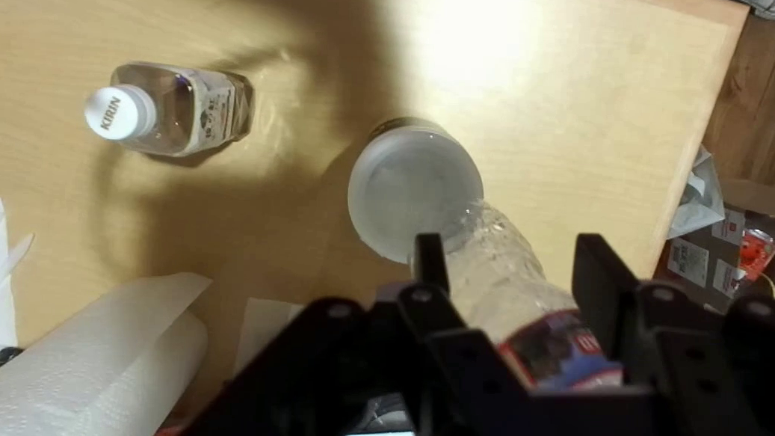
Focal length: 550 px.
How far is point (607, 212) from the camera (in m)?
0.565
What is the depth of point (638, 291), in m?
0.131
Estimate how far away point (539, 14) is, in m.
0.515
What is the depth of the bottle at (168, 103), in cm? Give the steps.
Actual size ≈ 5.7 cm
Endpoints: (162, 154), (173, 66)
Size in pixels = √((173 − 162)² + (154 − 66)²) = 89 px
Depth = focal length × actual size / size in pixels = 550 × 5.7 / 89 = 35.2 cm
